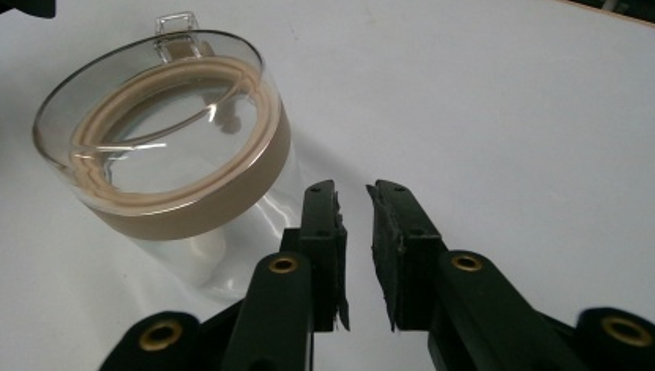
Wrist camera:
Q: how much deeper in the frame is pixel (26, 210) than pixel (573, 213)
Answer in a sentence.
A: My estimate is 3.8 cm.
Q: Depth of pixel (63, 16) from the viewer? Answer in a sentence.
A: It's about 37.8 cm away.
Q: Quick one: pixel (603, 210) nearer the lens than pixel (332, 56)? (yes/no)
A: yes
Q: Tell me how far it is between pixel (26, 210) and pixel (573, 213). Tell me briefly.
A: Roughly 33.8 cm in a straight line.
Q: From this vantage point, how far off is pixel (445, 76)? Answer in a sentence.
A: The depth is 26.3 cm.
